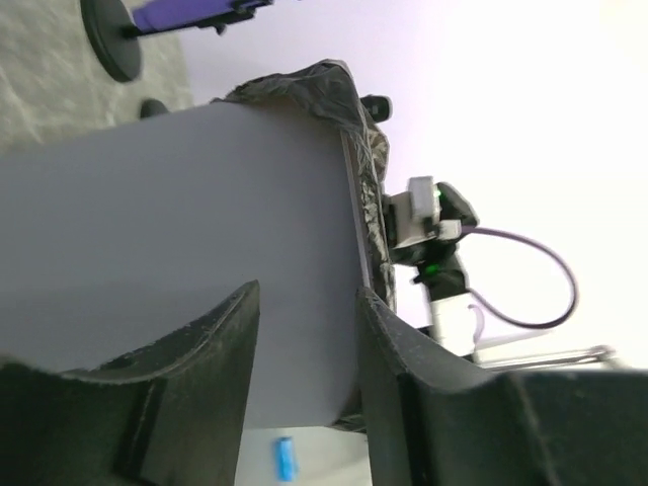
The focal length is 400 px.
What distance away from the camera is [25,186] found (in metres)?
0.240

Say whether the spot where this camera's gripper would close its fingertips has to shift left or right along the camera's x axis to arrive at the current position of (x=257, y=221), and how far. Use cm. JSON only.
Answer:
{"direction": "left", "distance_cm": 2.6}

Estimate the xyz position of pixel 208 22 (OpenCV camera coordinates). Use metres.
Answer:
(-0.142, -0.276, 0.486)

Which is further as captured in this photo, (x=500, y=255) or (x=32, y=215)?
(x=500, y=255)

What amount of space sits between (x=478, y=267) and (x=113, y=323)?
0.943 m

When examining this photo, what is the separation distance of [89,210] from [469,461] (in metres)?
0.242

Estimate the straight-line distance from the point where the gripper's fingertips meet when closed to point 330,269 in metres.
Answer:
0.037

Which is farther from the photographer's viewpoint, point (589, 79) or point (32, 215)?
point (589, 79)

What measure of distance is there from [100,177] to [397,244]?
11.90 inches

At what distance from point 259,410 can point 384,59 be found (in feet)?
2.691

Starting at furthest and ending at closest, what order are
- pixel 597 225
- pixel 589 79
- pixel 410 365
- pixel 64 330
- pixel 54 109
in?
pixel 597 225 → pixel 589 79 → pixel 54 109 → pixel 64 330 → pixel 410 365

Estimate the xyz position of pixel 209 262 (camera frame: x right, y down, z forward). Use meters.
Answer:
(-0.058, 0.009, 0.202)

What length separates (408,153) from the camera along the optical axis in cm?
90.3

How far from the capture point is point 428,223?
1.314 ft

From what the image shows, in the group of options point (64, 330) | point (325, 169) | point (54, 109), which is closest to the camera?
point (325, 169)

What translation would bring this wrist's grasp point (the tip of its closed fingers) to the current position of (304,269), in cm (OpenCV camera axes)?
(-0.3, -0.6, 3.8)

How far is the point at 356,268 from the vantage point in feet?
0.593

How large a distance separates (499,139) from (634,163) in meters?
0.363

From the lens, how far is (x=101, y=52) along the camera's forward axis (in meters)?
0.467

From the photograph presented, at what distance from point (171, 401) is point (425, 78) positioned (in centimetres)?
91.2

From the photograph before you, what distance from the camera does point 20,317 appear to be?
0.221 meters

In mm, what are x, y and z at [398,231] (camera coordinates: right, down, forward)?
(83, -16, 435)

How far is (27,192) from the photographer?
0.239m

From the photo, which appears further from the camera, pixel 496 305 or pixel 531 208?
pixel 496 305

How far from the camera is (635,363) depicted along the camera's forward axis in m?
1.155

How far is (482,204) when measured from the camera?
0.951 metres

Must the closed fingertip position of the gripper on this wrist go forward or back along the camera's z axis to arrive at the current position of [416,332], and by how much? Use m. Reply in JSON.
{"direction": "back", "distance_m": 0.052}
